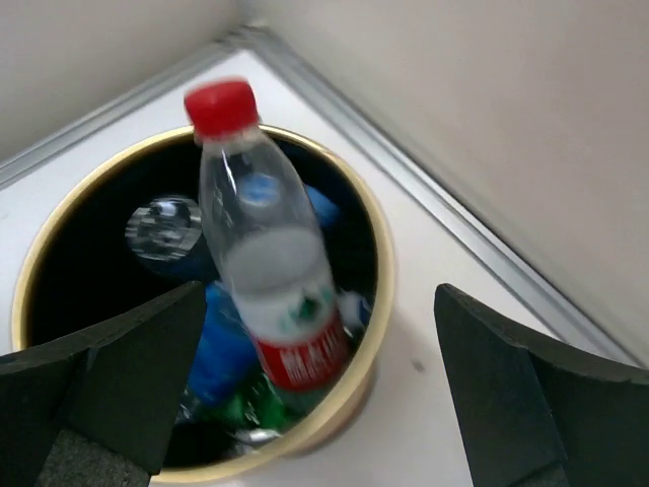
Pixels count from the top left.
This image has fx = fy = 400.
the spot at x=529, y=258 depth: 50.0 cm.
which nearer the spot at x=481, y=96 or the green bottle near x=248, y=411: The green bottle near x=248, y=411.
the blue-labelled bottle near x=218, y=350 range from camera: 28.5 cm.
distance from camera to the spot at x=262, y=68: 66.8 cm.
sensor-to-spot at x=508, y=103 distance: 38.1 cm.
